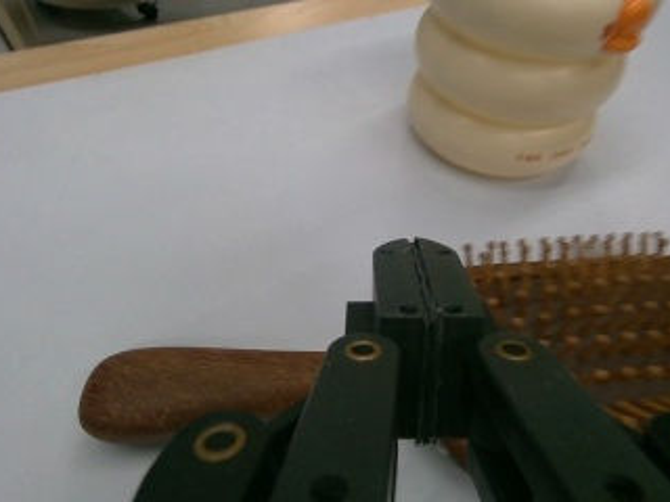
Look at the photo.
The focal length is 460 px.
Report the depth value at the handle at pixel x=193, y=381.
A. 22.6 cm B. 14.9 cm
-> B. 14.9 cm
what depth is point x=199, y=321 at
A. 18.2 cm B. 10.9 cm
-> A. 18.2 cm
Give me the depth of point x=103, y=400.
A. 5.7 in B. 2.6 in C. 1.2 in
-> A. 5.7 in
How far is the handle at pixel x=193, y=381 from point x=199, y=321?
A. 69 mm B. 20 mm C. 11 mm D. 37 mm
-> D. 37 mm
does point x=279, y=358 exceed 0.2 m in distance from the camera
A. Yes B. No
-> B. No
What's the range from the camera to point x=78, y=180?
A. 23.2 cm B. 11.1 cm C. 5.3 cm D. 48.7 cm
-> A. 23.2 cm
